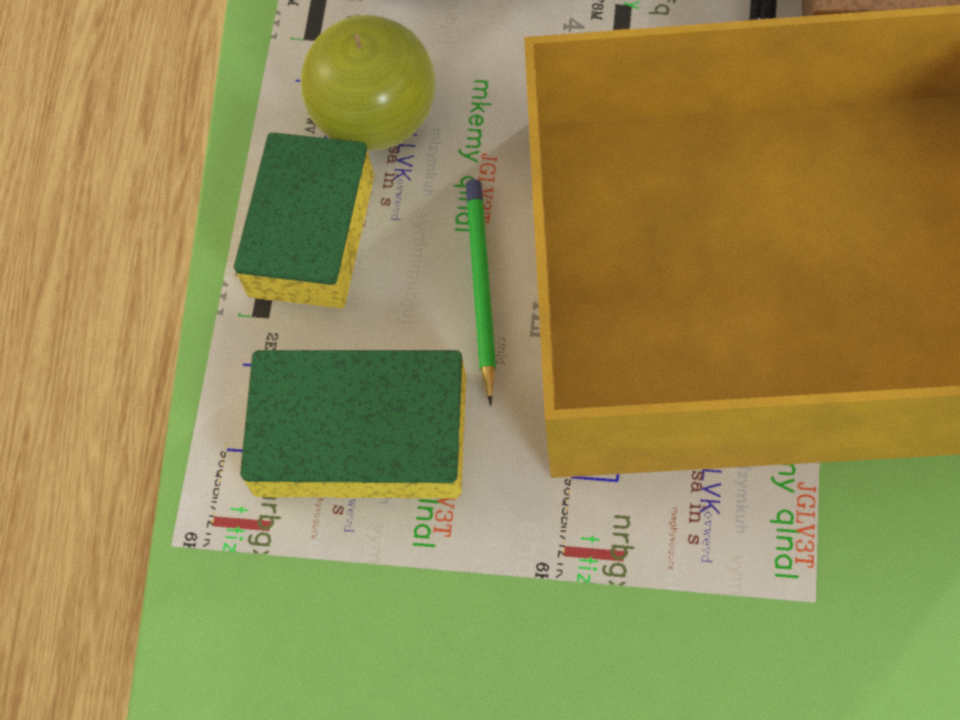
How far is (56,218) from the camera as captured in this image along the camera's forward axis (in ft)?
5.965

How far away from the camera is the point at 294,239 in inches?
34.41

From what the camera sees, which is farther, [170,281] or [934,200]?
[170,281]

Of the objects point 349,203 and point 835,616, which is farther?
point 349,203

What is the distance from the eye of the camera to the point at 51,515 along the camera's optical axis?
1669 mm

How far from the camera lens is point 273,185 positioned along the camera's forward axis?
0.889 metres

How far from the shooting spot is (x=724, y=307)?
87.5 centimetres

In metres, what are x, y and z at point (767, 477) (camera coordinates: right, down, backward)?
(0.153, 0.063, -0.836)

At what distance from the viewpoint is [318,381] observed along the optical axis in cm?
84.3

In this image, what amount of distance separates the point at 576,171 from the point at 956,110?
224mm

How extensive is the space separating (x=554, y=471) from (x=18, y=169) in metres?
1.204

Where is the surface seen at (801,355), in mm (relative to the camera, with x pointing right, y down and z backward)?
(176, -2, -859)

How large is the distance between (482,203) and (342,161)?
84 mm

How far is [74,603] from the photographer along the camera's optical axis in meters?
1.628

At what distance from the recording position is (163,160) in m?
1.839

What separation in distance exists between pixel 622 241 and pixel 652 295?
0.038 metres

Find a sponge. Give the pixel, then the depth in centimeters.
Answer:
[305, 220], 87.8 centimeters

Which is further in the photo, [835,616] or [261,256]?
[261,256]
